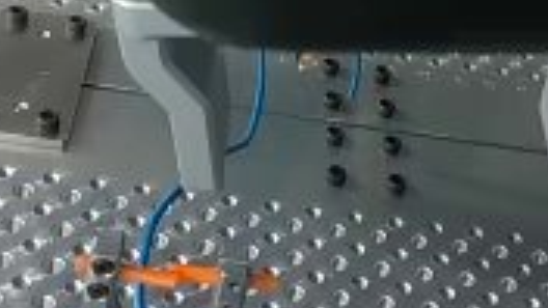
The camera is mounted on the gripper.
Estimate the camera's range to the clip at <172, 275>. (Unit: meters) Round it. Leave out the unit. 0.19
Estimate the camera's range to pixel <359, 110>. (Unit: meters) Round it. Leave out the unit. 0.51
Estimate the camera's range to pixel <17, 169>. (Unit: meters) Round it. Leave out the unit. 0.43
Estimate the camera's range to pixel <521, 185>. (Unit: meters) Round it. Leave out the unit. 0.48
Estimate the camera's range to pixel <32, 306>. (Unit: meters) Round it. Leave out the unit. 0.38
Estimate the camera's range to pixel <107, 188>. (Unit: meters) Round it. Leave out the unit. 0.43
